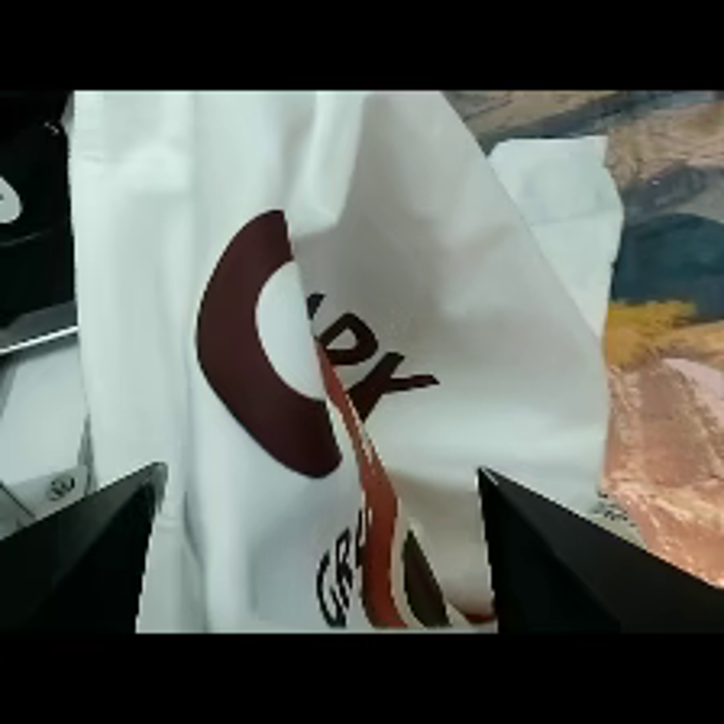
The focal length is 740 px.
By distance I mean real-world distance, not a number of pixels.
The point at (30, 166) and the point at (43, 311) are 14 cm apart.
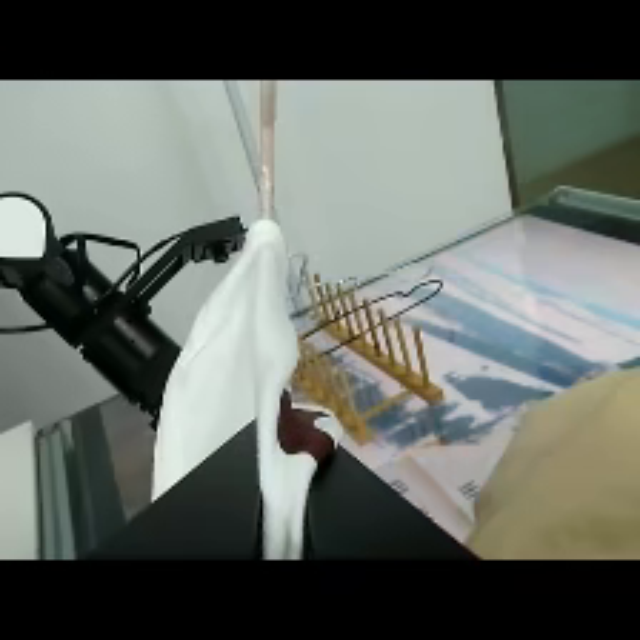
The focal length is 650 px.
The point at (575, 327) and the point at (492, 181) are 48 cm apart.
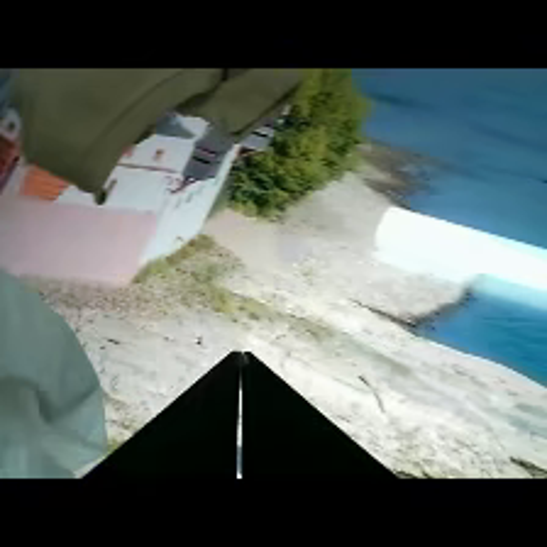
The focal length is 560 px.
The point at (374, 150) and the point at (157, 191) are 20 cm apart.
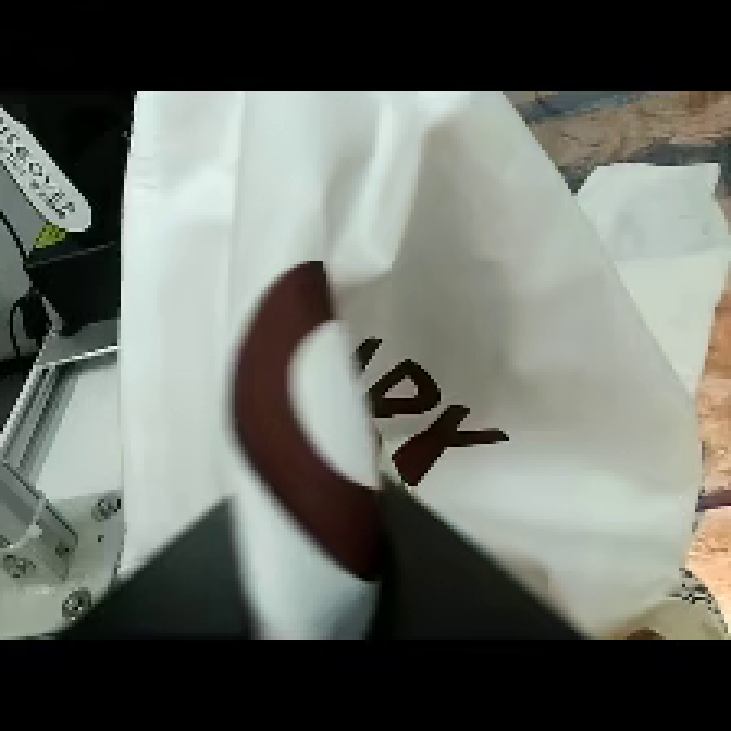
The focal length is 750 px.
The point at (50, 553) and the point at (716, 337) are 45 cm apart.
